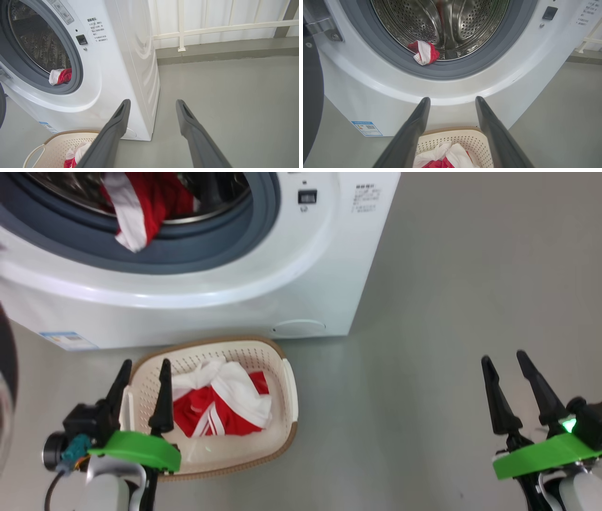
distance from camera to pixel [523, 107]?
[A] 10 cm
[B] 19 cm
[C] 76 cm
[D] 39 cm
D
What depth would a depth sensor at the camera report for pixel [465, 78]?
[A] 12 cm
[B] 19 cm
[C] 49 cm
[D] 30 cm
D
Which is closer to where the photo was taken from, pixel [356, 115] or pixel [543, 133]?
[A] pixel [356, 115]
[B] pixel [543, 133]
A
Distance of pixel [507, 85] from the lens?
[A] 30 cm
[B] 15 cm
A
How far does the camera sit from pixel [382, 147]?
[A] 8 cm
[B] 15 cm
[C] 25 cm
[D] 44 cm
D
